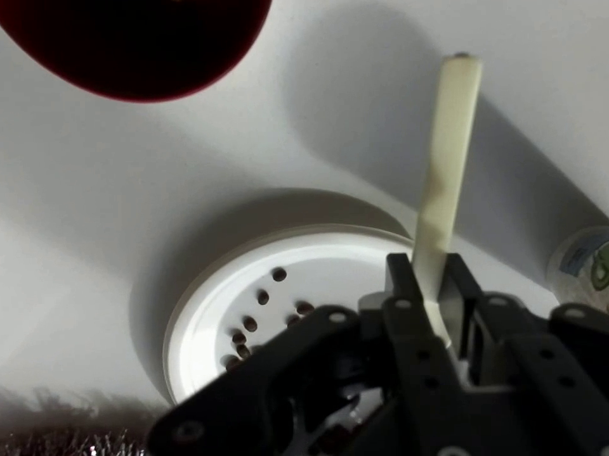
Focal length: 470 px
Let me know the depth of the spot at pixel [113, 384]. Approximately 35.1cm
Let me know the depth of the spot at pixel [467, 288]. Approximately 13.7cm
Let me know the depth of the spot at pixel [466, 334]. Approximately 13.5cm
